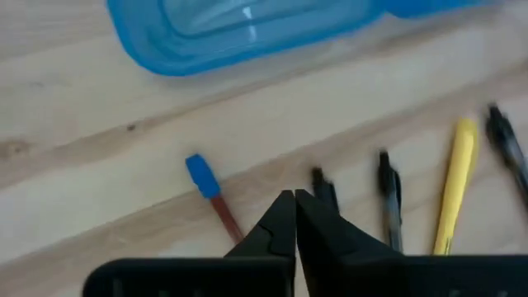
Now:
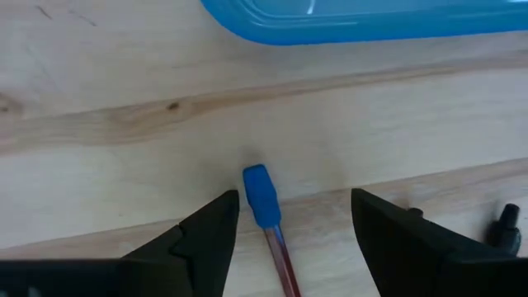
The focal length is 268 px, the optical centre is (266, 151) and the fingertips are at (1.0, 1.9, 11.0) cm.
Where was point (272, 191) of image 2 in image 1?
[209, 171]
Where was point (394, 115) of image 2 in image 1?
[278, 108]
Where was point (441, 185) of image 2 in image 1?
[335, 145]
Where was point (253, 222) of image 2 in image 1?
[201, 196]
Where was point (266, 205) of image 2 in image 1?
[207, 182]
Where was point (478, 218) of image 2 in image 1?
[367, 166]
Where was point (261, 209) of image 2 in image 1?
[204, 185]
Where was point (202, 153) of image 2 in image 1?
[158, 154]
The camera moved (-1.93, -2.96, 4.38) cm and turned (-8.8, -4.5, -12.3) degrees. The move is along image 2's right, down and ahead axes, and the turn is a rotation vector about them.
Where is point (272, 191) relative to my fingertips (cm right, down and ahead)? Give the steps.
Match in image 1: (209, 171)
Lens distortion: small
With the camera's turn undone = (209, 171) rotated by (8.8, 4.5, 12.3) degrees = (232, 120)
Parallax in y = 120 - 191 = -71 px
Pixels from centre = 120 - 151 = -31 px
Depth = (focal length · move down - pixels from centre · move ahead) / parallax = (268 · (-2.96) - (-31) · 4.38) / (-71) = (-793.28 - (-135.78)) / (-71) = -657.5 / (-71) = 9.3 cm
Right of the camera = (x - centre x) · depth / focal length = (272 - 266) · 9.3 / 268 = 0.2 cm
Down from the camera = (y - centre y) · depth / focal length = (191 - 151) · 9.3 / 268 = 1.4 cm
From the fingertips = (right, down, depth) - fingertips = (0.2, 1.4, 9.3) - (1.0, 1.9, 11.0) = (-0.8, -0.5, -1.7) cm
Would closing now pinch that exact spot? maybe
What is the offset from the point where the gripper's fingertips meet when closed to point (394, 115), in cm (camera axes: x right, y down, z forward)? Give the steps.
Match in image 1: (278, 108)
Lens distortion: small
With the camera's turn undone = (278, 108) rotated by (8.8, 4.5, 12.3) degrees = (314, 70)
Parallax in x = 314 - 394 = -80 px
Pixels from centre = 314 - 266 = 48 px
Depth = (focal length · move right - pixels from centre · move ahead) / parallax = (268 · (-1.93) - 48 · 4.38) / (-80) = (-517.24 - 210.24) / (-80) = -727.48 / (-80) = 9.1 cm
Right of the camera = (x - centre x) · depth / focal length = (394 - 266) · 9.1 / 268 = 4.3 cm
Down from the camera = (y - centre y) · depth / focal length = (115 - 151) · 9.1 / 268 = -1.2 cm
From the fingertips = (right, down, depth) - fingertips = (4.3, -1.2, 9.1) - (1.0, 1.9, 11.0) = (3.3, -3.1, -1.9) cm
Would closing now pinch that exact spot? no
